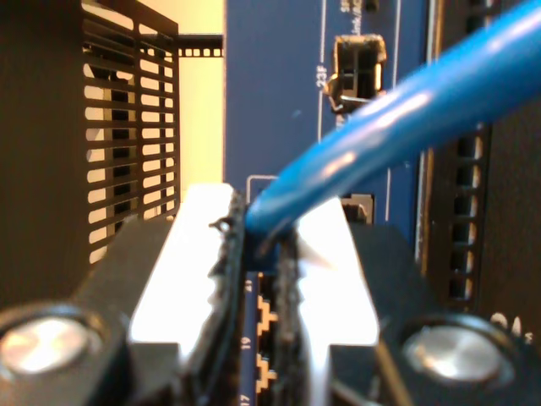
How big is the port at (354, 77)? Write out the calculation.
Real span ≈ 1.6 cm
Edges: (349, 113), (361, 36)
Span in the image = √((361 − 349)² + (113 − 36)²) = 78 px
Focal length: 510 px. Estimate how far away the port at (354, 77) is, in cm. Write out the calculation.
Distance from the camera = focal length × real span ÷ span in the image = 510 × 1.6 ÷ 78 = 10.5 cm
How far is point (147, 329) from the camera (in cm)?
6.5
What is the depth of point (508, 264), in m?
0.100
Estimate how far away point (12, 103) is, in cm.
26.9
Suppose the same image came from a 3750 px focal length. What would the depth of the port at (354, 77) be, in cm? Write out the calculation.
Distance from the camera = focal length × real span ÷ span in the image = 3750 × 1.6 ÷ 78 = 76.9 cm
